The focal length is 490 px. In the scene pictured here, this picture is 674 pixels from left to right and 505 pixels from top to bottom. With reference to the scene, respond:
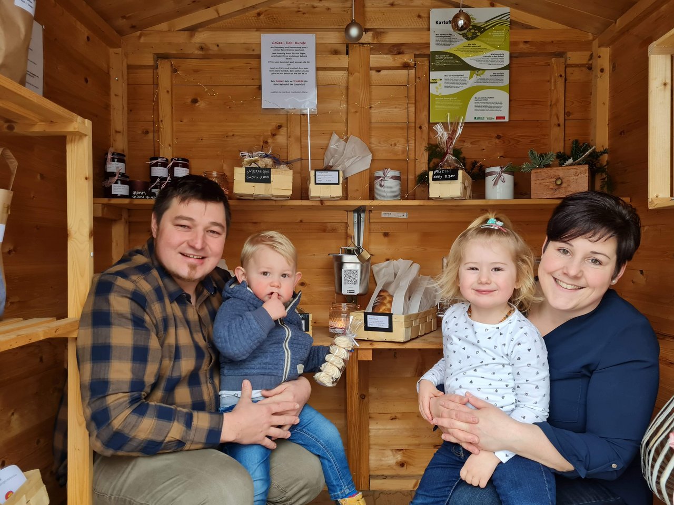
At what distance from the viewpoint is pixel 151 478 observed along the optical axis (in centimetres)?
135

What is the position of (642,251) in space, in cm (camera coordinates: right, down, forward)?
(129, 0, 209)

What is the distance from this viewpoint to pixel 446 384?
160 centimetres

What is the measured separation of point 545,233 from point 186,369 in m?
1.96

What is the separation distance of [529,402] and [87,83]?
2231 mm

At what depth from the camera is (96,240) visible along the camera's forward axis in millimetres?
2293

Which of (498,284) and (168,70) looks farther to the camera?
(168,70)

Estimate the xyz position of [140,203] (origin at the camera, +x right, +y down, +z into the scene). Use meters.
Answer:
(-0.90, -0.22, 2.27)

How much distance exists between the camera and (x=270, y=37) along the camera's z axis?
2.50 meters

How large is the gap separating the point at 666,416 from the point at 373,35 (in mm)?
2072

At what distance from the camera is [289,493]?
1.64 meters

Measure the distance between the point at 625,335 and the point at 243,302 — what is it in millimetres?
1158

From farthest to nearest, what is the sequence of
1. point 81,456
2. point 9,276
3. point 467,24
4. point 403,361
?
point 403,361
point 467,24
point 9,276
point 81,456

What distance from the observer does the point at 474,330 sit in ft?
5.03

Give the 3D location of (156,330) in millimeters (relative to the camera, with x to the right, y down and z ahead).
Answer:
(-528, 228, 1443)

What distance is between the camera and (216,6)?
8.13ft

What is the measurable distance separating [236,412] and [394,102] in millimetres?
1757

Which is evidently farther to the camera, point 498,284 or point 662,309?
point 662,309

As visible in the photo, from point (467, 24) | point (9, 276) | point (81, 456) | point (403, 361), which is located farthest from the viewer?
point (403, 361)

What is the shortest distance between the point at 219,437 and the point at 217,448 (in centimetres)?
19

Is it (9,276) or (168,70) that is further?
(168,70)

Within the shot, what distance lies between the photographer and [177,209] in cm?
156

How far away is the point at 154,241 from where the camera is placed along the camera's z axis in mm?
1598
